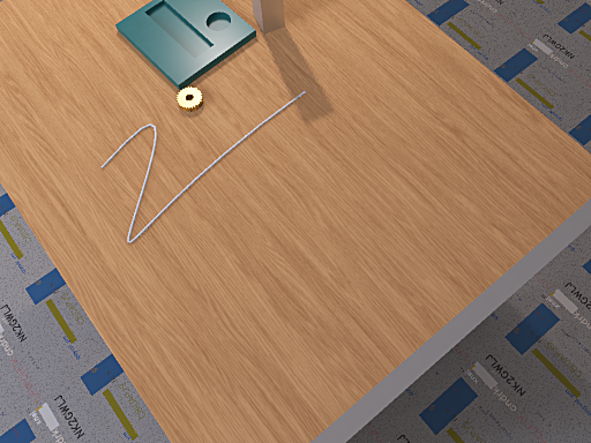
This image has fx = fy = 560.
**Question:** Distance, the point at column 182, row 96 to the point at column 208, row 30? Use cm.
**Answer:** 13.7

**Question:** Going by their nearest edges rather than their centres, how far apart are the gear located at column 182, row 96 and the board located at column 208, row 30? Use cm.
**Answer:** 0.9

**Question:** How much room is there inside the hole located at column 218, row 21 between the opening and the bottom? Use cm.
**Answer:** 1.1

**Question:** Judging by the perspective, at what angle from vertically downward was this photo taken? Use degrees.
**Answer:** 24

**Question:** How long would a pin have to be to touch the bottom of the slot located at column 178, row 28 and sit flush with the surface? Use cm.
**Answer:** 0.9

